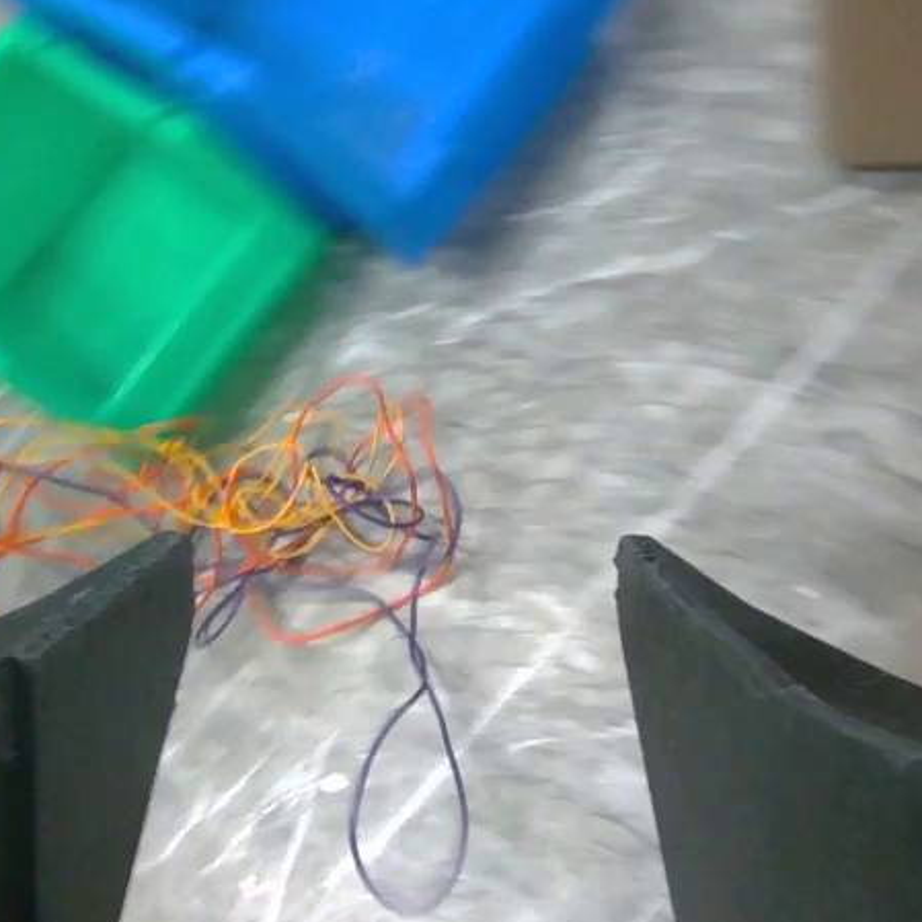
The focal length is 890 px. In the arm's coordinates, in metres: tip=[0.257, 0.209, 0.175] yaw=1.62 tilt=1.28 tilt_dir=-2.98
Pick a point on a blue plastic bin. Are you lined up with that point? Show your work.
Blue plastic bin: at (378, 64)
Going straight down, the gripper lands at: (603, 673)
Error right in the image: about -0.082 m
Error up in the image: about 0.277 m
Image right, in the arm's axes = (cos(yaw), sin(yaw)) = (cos(1.62), sin(1.62)) = (-0.049, 0.999)
Image up, in the arm's axes = (-sin(yaw), cos(yaw)) = (-0.999, -0.049)
Move = error right * image right + error up * image up = -0.082 * (-0.049, 0.999) + 0.277 * (-0.999, -0.049) = (-0.273, -0.095) m
New position = tip + move = (0.257, 0.209) + (-0.273, -0.095) = (-0.016, 0.114) m
Length of the move = sqrt((-0.273)^2 + (-0.095)^2) = 0.289 m
Lined up (within 0.02 m)? 0.289 >= 0.02, so no
